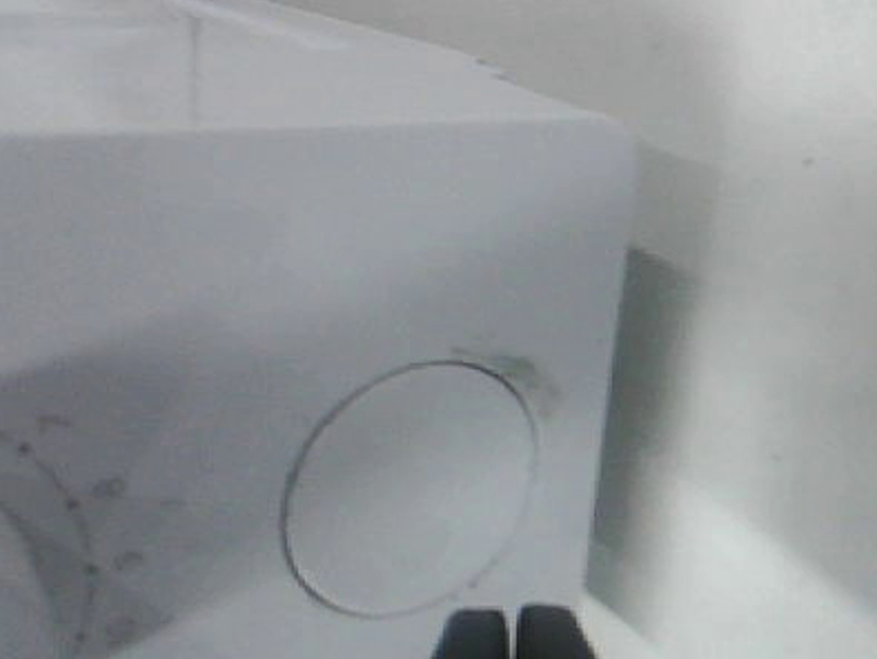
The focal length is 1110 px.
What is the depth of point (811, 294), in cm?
13.7
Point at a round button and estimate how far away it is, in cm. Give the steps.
Pixel: (412, 490)
Edges: (348, 616), (474, 363)
Size in pixels = √((474 − 348)² + (616 − 363)²) = 283 px
True size ≈ 3.5 cm
Distance from the camera = focal length × true size ÷ size in pixels = 1110 × 3.5 ÷ 283 = 13.7 cm
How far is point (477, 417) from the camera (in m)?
0.14
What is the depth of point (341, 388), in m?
0.13
